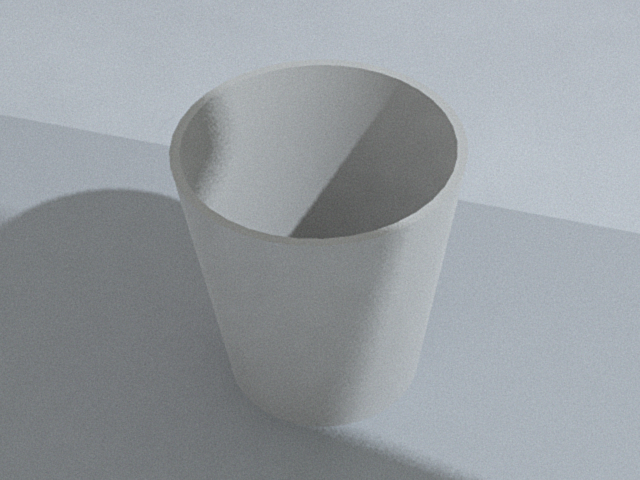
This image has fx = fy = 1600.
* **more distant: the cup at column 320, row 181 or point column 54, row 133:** point column 54, row 133
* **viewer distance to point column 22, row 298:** 54.7 centimeters
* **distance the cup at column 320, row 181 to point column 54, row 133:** 14.3 centimeters
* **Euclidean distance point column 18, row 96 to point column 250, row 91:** 17.3 centimeters
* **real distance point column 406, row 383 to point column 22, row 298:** 13.8 centimeters
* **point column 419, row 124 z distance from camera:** 48.9 centimeters
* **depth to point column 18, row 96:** 63.5 centimeters
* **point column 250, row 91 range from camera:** 49.4 centimeters
